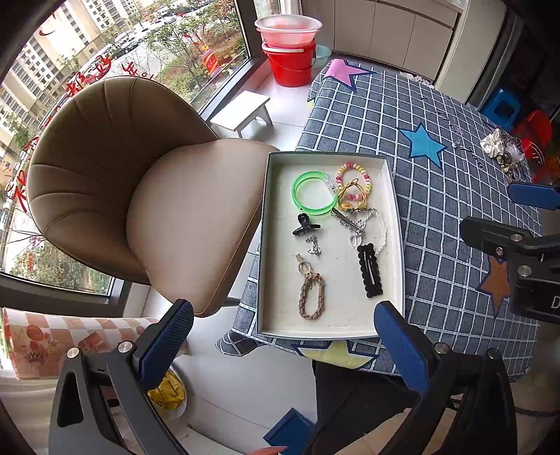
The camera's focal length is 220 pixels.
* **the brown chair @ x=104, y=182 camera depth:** 44.9cm
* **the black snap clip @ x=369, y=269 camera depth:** 30.9cm
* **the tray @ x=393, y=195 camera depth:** 31.4cm
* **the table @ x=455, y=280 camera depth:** 29.1cm
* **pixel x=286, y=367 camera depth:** 79.0cm
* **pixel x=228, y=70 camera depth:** 101.8cm
